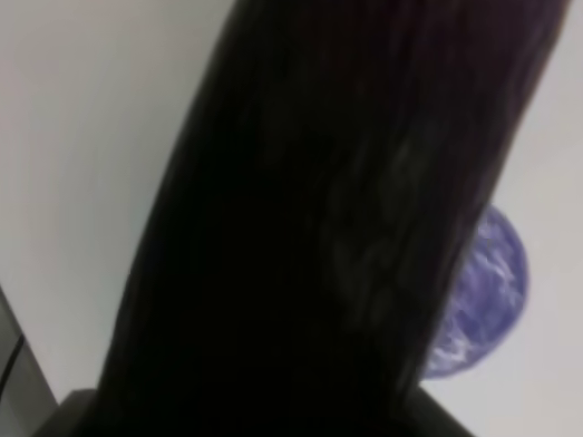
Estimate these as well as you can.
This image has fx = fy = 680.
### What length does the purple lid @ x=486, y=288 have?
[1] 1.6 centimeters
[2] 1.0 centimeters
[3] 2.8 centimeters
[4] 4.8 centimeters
4

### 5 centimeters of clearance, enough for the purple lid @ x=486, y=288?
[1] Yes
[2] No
1

